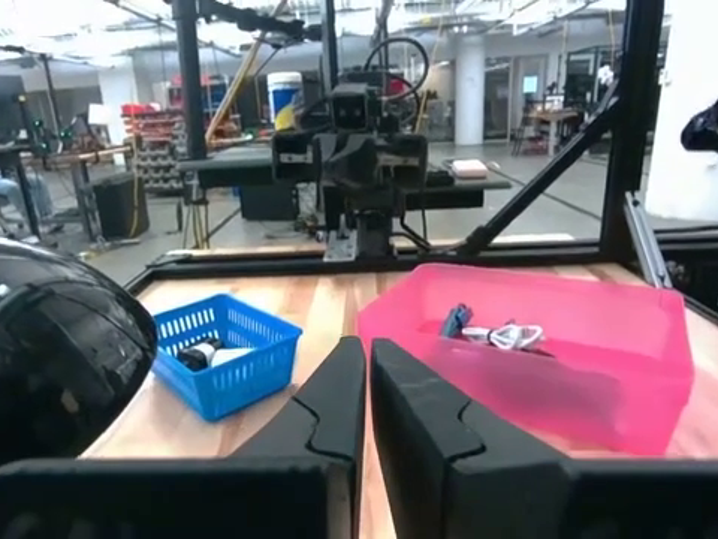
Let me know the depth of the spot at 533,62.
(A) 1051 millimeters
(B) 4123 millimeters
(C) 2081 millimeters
B
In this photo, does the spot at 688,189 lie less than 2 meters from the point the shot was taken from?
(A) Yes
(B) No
B
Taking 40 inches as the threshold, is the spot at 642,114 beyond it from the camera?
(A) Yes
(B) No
B
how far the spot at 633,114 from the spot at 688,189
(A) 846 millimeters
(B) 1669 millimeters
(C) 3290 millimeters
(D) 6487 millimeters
C
